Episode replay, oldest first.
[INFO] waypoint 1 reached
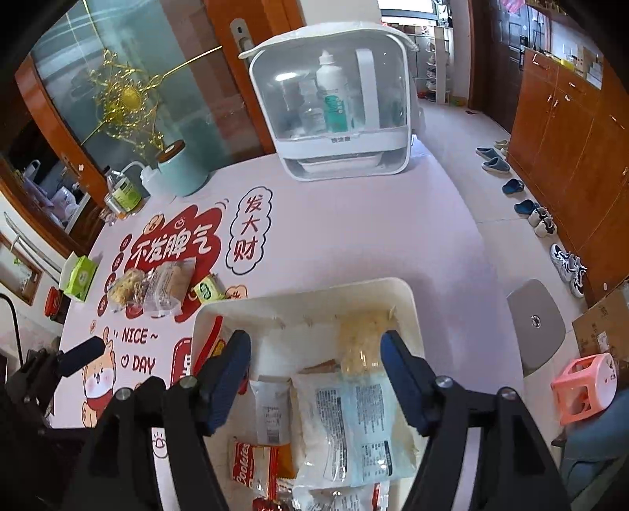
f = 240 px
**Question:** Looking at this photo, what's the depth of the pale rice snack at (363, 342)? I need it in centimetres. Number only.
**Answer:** 23.9

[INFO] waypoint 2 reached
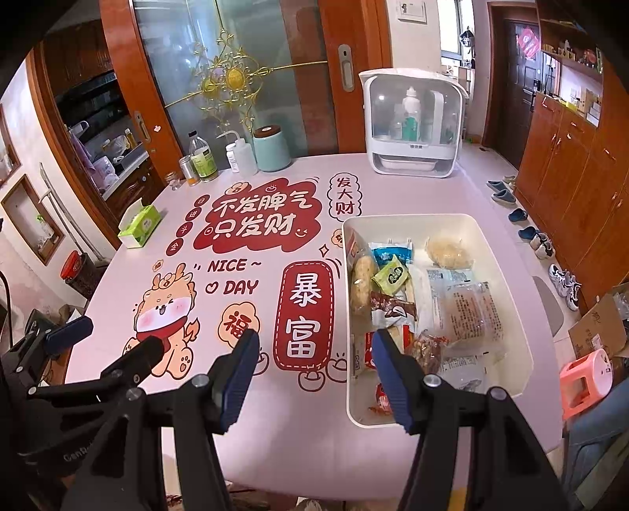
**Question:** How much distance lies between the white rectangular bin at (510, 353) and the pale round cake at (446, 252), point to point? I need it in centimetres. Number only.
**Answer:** 19.8

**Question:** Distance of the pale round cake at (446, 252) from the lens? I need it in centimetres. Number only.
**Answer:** 35.9

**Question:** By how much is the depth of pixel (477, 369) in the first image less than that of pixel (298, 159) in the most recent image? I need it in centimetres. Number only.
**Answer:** 50.5

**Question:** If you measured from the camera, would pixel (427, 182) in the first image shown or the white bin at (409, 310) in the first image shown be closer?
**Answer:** white bin at (409, 310) in the first image shown

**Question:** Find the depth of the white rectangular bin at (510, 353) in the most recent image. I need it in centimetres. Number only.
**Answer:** 23.6

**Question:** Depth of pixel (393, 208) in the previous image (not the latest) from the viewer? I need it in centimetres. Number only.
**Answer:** 38.1

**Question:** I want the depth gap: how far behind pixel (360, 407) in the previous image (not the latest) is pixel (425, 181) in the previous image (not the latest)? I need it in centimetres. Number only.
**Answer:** 19.0

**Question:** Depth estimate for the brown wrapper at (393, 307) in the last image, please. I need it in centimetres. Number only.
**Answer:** 31.9

